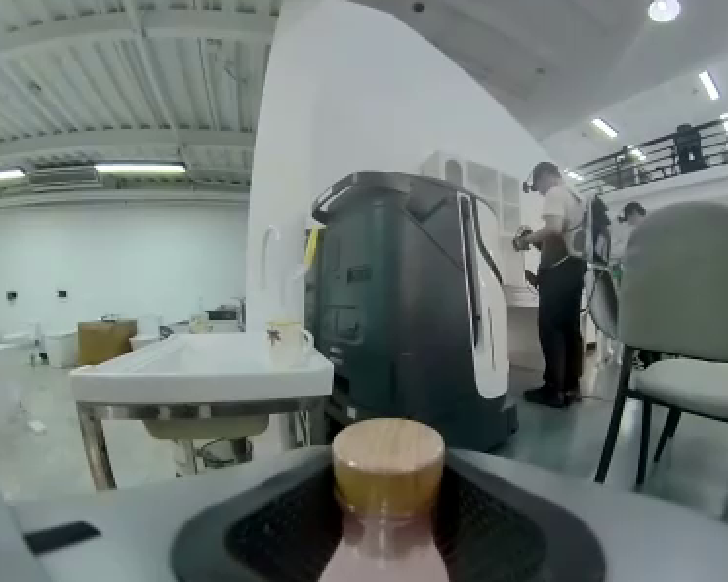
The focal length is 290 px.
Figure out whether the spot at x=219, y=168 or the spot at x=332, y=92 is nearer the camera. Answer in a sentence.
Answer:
Weighing the spot at x=332, y=92 against the spot at x=219, y=168 for camera distance, the nearer is the spot at x=332, y=92.
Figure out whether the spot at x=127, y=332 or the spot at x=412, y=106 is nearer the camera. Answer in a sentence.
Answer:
Weighing the spot at x=412, y=106 against the spot at x=127, y=332 for camera distance, the nearer is the spot at x=412, y=106.
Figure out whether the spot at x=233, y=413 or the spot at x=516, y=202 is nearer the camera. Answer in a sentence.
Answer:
Weighing the spot at x=516, y=202 against the spot at x=233, y=413 for camera distance, the nearer is the spot at x=233, y=413.
